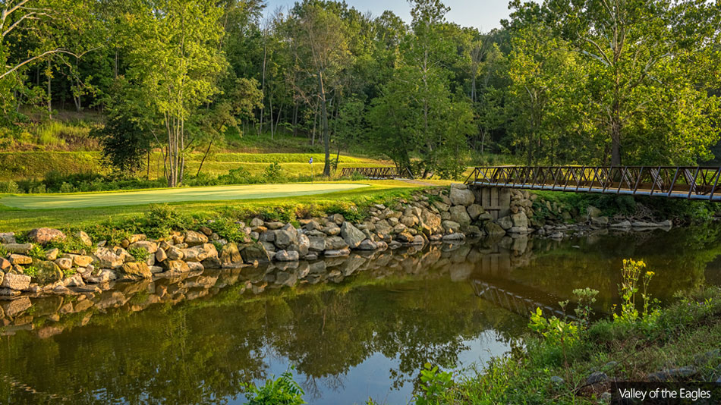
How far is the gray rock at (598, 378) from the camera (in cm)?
553.9
